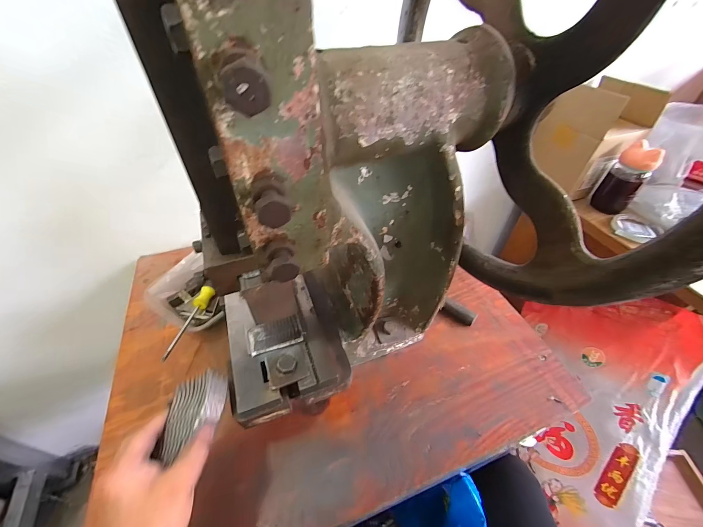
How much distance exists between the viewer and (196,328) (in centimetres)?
43.1

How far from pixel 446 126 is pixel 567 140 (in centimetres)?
66.5

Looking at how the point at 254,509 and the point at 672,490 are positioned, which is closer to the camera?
the point at 254,509

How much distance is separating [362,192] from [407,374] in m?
0.264

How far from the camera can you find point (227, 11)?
11.2 cm

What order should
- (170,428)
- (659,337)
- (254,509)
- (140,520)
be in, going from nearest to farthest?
(140,520) → (170,428) → (254,509) → (659,337)

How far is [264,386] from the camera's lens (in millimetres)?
303

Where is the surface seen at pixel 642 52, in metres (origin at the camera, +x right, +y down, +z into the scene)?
(0.745, -0.541, 0.760)

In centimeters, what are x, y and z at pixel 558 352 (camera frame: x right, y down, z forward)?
(51.3, 22.0, 73.5)

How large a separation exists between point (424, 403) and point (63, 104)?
65.6 cm

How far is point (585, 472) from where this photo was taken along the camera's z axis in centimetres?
65.2

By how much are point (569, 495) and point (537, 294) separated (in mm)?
693

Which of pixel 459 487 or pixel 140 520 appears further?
pixel 459 487

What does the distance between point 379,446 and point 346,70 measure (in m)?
0.382

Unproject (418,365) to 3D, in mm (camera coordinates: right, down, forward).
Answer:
(94, 145, 422)

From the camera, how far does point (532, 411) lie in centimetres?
38.5

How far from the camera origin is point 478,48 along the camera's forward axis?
0.230 m

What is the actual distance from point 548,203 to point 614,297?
9.3 centimetres

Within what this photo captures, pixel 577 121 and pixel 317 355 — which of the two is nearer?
pixel 317 355

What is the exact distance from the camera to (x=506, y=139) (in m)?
0.294

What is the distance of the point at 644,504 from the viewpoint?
598 mm

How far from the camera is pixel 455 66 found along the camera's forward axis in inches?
8.70

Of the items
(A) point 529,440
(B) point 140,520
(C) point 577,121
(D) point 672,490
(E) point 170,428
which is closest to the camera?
(B) point 140,520
